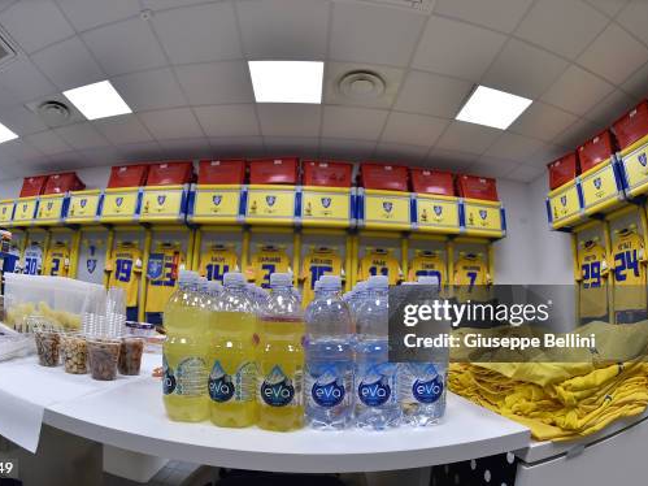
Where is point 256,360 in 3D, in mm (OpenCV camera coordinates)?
(-119, 206, 562)

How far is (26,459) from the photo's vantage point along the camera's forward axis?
2.78 feet

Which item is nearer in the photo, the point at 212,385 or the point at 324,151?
the point at 212,385

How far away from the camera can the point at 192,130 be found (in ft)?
11.2

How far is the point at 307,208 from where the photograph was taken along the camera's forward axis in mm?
3278

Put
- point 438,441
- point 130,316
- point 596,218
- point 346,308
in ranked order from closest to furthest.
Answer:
point 438,441
point 346,308
point 596,218
point 130,316

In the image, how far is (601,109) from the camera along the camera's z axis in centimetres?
283

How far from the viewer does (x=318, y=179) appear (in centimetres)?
344

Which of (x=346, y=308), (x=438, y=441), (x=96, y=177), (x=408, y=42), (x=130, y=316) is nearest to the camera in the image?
(x=438, y=441)

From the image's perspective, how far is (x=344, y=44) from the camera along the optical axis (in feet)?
7.95

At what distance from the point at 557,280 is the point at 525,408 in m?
3.46

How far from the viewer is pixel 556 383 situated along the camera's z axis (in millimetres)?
667

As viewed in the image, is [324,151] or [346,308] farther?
[324,151]

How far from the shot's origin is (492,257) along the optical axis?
3640 millimetres

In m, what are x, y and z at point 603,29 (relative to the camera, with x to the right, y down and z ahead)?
(1.88, -1.44, 2.22)

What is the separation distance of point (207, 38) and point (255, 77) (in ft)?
1.52

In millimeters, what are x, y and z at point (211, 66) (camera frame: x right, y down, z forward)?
(-936, -1451, 2636)

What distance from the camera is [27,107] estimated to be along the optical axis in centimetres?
325

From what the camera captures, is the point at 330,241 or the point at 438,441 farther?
the point at 330,241

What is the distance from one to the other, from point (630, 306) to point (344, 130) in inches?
112

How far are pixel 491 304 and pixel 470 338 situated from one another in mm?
145

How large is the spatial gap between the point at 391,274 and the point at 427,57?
2.03m

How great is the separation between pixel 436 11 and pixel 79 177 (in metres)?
4.68
